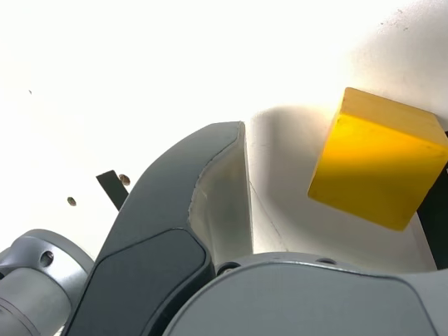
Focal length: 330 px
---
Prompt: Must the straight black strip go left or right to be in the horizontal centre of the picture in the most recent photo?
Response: left

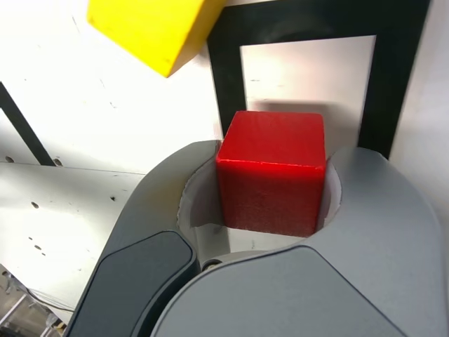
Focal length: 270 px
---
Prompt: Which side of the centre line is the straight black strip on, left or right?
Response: left

